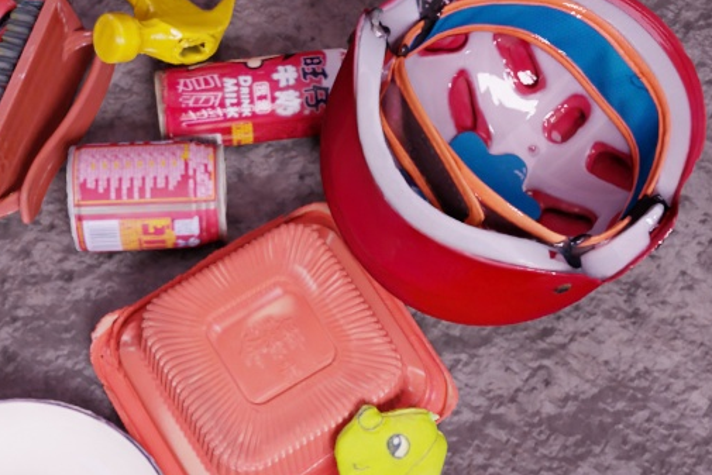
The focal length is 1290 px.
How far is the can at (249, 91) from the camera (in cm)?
82.2
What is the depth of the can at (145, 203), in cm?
79.7
